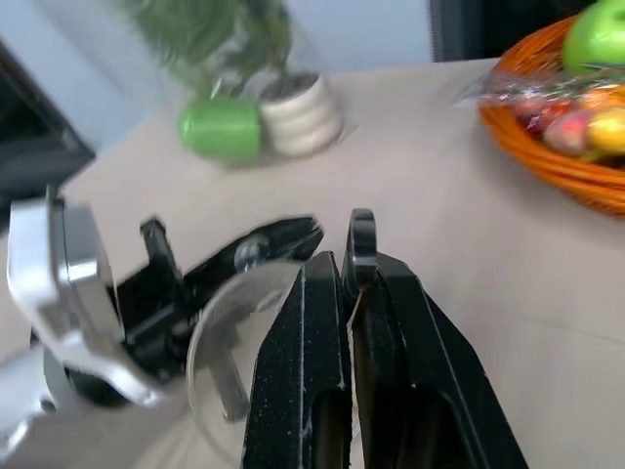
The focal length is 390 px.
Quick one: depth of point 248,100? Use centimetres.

42.2 centimetres

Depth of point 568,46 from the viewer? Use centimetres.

32.9 centimetres

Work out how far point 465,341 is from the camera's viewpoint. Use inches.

2.6 inches

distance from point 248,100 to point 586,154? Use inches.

12.5 inches

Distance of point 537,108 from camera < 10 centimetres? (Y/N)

N

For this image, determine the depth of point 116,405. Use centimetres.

19.0 centimetres

